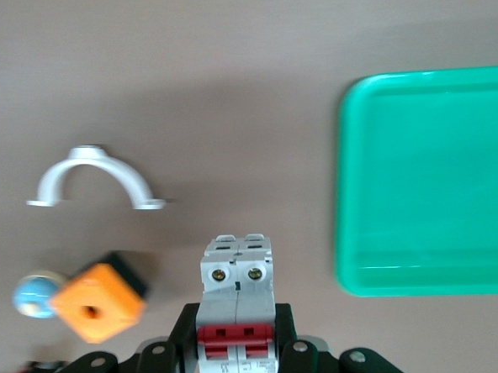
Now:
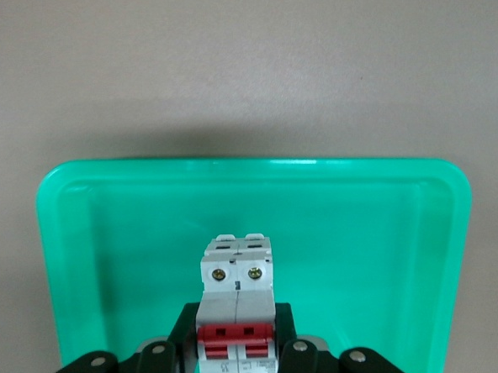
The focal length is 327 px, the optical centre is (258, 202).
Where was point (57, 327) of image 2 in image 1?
[343, 205]
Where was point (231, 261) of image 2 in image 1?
moved
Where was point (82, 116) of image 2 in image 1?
[373, 40]
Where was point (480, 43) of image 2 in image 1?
out of view
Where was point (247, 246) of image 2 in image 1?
moved
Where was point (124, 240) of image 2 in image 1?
[387, 141]
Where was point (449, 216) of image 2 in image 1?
out of view
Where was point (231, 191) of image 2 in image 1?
[479, 97]
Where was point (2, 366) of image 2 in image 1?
[280, 240]
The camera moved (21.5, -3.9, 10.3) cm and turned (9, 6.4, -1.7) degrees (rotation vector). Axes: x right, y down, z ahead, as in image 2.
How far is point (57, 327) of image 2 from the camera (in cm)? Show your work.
In image 1: (343, 205)
Lens distortion: small
Corrected for the turn = (343, 205) rotated by (-9, -6.4, 1.7) degrees = (305, 258)
Disparity in x = 305 - 57 = 248 px
Pixels from centre = 305 - 258 = 47 px
Depth = (focal length · move right - pixels from centre · move ahead) / disparity = (327 · 21.5 - 47 · 10.3) / 248 = (7030.5 - 484.1) / 248 = 6546.4 / 248 = 26.4 cm
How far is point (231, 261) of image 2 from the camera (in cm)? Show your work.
In image 1: it moved, so can't triangulate
Depth ≈ 16.0 cm
